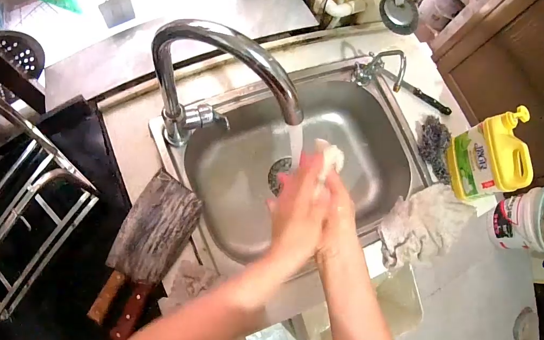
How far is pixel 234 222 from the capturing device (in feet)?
2.40

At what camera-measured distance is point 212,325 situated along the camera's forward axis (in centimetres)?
32.3

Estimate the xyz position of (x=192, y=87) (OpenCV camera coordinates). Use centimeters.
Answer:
(-15.9, -17.5, 65.7)

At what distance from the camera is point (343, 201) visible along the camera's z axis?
412 mm

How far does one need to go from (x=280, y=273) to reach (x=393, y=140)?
555 millimetres

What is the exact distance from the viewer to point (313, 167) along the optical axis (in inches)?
17.04

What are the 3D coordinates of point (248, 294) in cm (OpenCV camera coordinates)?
(-2.5, 13.8, 34.8)

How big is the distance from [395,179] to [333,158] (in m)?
0.39

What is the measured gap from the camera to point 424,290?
4.657ft

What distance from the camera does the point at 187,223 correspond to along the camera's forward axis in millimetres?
563

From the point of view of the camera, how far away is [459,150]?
641 mm

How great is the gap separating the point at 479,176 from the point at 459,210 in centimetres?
11.2

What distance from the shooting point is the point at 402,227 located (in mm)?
590

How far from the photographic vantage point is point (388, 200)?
76.1 centimetres

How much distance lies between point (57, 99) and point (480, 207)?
998 millimetres

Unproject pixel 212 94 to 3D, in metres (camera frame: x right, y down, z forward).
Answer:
(-0.117, -0.157, 0.659)
